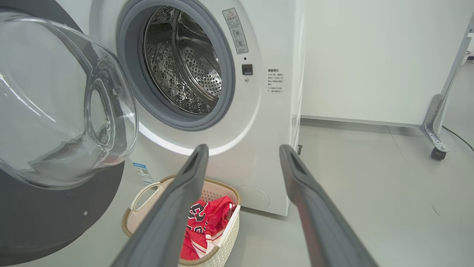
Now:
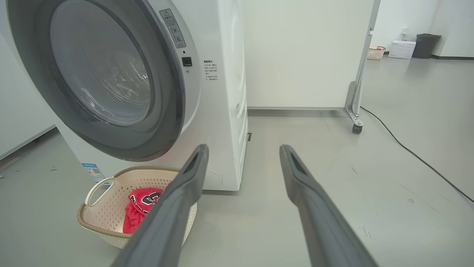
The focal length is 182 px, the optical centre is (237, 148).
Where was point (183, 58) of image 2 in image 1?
[243, 66]
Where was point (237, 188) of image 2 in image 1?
[285, 213]
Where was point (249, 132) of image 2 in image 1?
[299, 145]
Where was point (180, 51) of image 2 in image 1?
[241, 57]
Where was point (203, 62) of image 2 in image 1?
[266, 71]
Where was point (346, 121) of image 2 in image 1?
[422, 142]
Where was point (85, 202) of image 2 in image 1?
[130, 207]
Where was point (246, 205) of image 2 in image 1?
[293, 233]
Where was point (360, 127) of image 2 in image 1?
[443, 153]
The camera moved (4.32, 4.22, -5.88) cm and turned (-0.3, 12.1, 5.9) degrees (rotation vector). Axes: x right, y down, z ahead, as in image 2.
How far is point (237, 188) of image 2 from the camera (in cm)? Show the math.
Same point in image 1: (285, 213)
Lens distortion: small
Corrected for the turn = (285, 213) rotated by (0.3, -12.1, -5.9) degrees = (252, 206)
Disparity in y = 206 − 188 = 18 px
Pixels from centre = 206 − 148 = 58 px
Depth = (focal length × move down − pixels from centre × move ahead) / disparity = (182 × 4.22 − 58 × (-5.88)) / 18 = (768.04 − (-341.04)) / 18 = 1109.08 / 18 = 61.6 cm
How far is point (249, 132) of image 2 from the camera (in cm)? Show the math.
Same point in image 1: (299, 145)
Lens distortion: small
Corrected for the turn = (299, 145) rotated by (0.3, -12.1, -5.9) degrees = (258, 140)
Disparity in x = 258 − 249 = 9 px, too small to triangulate
Estimated depth ≈ 100.7 cm
